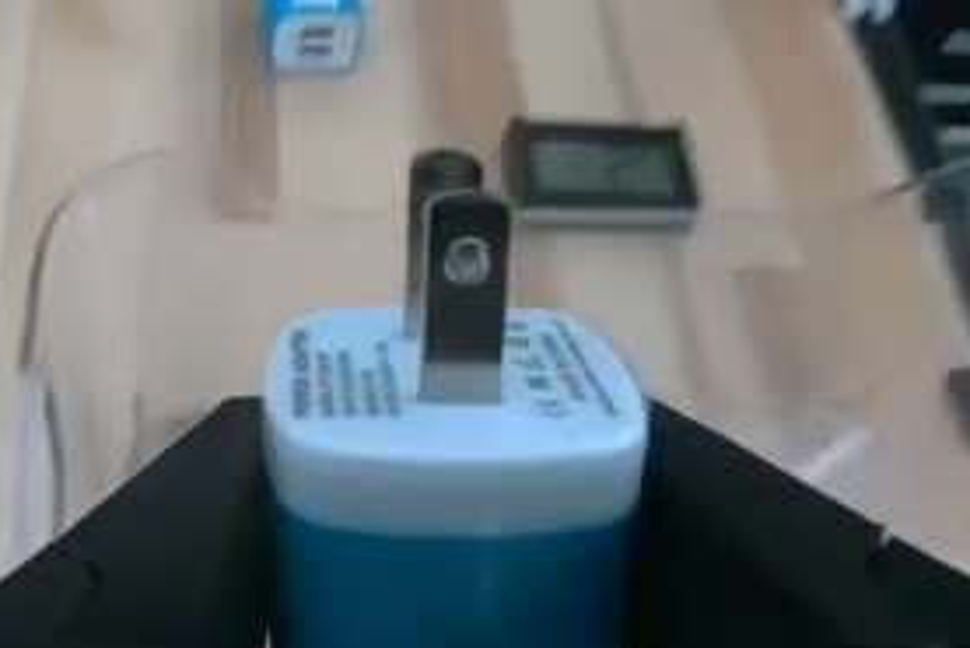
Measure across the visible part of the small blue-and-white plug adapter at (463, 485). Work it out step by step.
Real size ≈ 2.7 cm
Edges: (274, 493), (638, 478)
Size in the image = √((638 - 274)² + (493 - 478)²) = 364 px
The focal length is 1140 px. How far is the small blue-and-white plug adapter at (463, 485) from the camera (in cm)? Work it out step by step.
Distance from the camera = focal length × real size / size in the image = 1140 × 2.7 / 364 = 8.5 cm
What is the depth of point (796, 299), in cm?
38.0
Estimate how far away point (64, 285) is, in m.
0.350
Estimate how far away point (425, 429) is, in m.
0.084
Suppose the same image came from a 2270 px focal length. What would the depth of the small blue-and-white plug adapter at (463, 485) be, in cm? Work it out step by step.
Distance from the camera = focal length × real size / size in the image = 2270 × 2.7 / 364 = 16.8 cm
